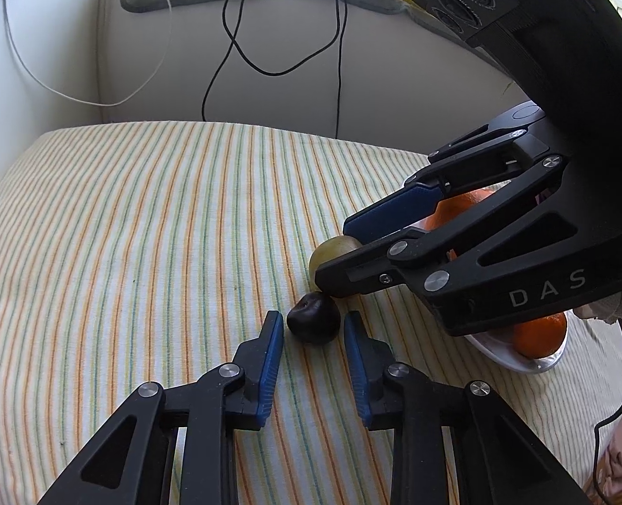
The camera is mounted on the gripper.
Question: which is nearer, the surface at (231, 247) or the surface at (136, 347)
Answer: The surface at (136, 347).

Question: What depth does the camera see the surface at (284, 185) at?
Answer: 190 millimetres.

Question: How much more depth does the surface at (444, 118) have than the surface at (278, 479)?
Answer: 364 millimetres.

Question: Distance, the surface at (284, 185) to the surface at (231, 247)?
Answer: 67 millimetres.

Question: Is it the surface at (108, 344) or the surface at (177, 414) that's closer to the camera?
Answer: The surface at (177, 414).

